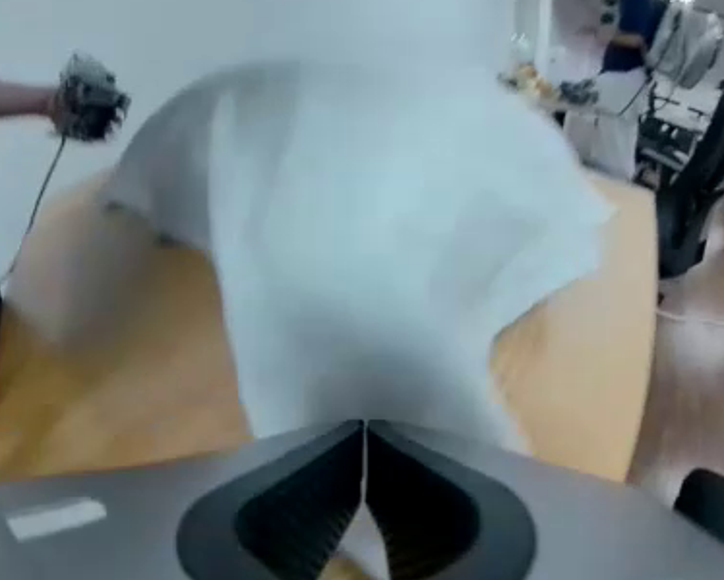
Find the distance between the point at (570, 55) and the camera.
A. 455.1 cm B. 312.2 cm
B
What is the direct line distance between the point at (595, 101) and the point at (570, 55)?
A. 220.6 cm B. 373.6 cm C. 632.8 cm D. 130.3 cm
B
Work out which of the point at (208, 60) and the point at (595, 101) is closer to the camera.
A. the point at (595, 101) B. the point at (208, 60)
B
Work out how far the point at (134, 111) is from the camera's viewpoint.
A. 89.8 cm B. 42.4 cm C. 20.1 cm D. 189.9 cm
A
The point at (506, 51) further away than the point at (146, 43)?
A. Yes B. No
A
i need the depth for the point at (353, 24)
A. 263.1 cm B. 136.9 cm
B
